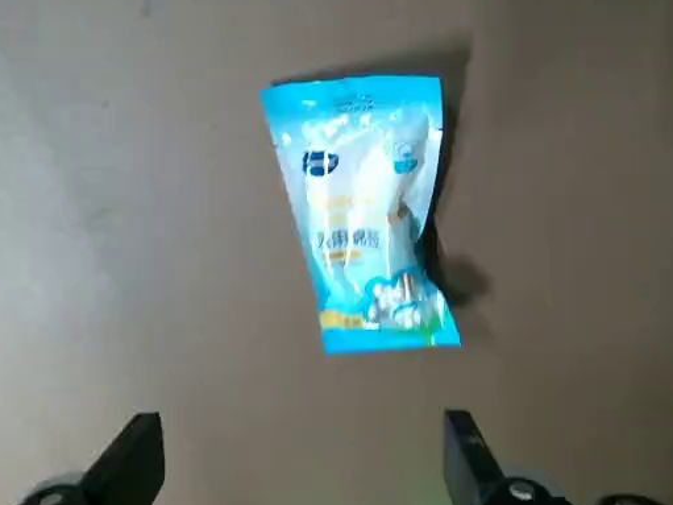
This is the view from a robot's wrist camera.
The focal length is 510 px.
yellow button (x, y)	No yellow button in view.
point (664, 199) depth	12 inches.
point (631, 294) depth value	13 inches.
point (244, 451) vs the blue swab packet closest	The blue swab packet.
